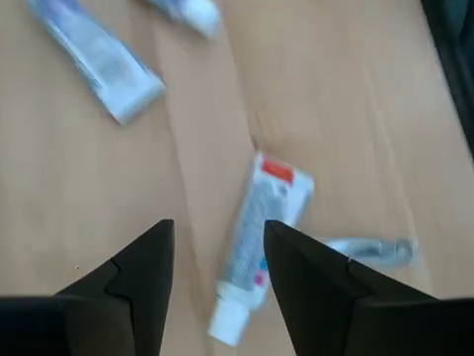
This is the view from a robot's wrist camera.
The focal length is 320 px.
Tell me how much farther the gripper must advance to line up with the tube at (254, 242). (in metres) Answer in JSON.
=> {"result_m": 0.054}
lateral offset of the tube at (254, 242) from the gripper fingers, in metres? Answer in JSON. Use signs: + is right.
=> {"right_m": 0.023}
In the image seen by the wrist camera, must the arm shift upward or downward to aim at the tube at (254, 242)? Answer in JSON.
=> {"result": "down"}
